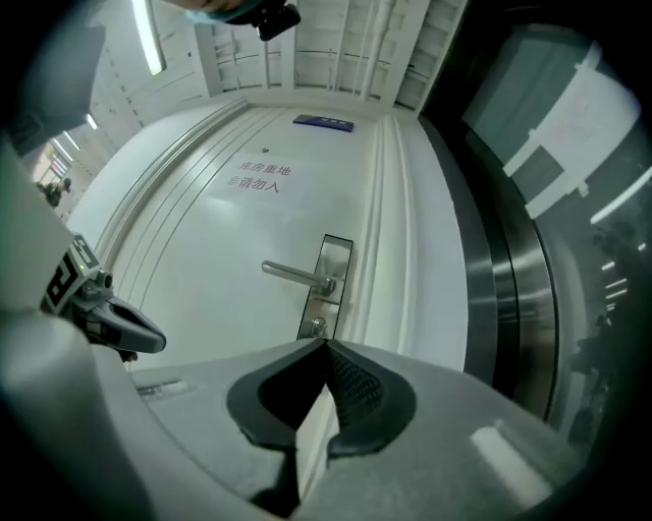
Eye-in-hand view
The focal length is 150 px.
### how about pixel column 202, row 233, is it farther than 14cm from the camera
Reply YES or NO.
YES

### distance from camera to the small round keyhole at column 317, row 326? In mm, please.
The depth is 282mm.

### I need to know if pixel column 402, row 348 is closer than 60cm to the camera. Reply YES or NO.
YES

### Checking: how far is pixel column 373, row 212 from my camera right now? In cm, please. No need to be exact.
Depth: 36cm.

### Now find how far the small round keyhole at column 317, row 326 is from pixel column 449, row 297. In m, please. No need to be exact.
Around 0.31m, point to point.

